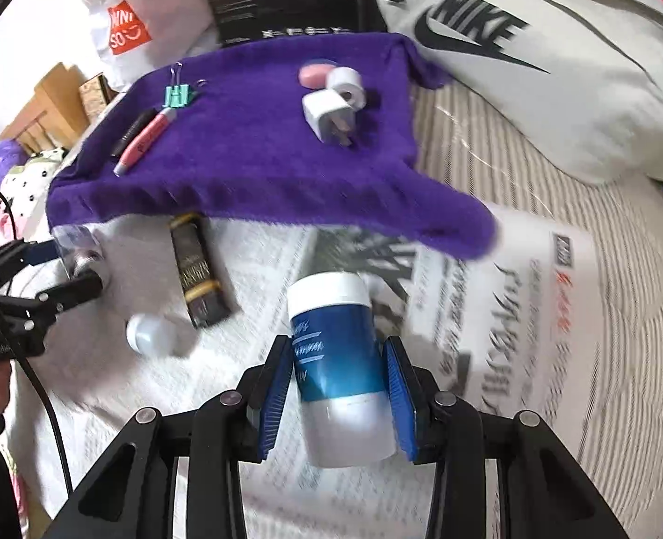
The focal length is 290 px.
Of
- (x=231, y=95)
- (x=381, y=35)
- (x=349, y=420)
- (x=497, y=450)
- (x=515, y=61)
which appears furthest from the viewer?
(x=231, y=95)

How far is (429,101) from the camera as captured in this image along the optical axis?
0.682ft

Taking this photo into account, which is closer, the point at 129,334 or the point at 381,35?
the point at 129,334

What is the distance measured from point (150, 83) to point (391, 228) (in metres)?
0.364

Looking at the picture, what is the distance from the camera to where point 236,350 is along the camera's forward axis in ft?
0.452

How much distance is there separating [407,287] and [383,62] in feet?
0.672

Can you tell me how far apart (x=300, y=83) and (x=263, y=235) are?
0.545 feet

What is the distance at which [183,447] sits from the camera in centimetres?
6.3

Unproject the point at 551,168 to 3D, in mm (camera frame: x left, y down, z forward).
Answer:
(-174, -81, 168)

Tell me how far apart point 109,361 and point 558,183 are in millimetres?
342

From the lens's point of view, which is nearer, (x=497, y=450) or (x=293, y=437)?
(x=497, y=450)

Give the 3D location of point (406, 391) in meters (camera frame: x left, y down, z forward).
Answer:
(-0.022, 0.036, 0.078)

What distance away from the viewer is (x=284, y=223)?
165mm

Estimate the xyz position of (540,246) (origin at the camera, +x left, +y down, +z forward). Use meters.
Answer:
(-0.118, -0.013, 0.131)

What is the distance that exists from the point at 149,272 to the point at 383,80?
0.738 ft

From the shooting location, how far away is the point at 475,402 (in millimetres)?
112

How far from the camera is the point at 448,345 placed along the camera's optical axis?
12.5 centimetres

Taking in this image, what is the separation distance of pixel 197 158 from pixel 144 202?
0.183 feet

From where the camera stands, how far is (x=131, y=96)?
0.816 feet

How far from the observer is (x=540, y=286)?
0.124 metres

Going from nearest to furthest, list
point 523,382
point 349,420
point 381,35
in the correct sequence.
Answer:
point 349,420 → point 523,382 → point 381,35

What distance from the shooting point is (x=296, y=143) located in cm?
18.9

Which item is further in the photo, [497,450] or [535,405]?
[535,405]
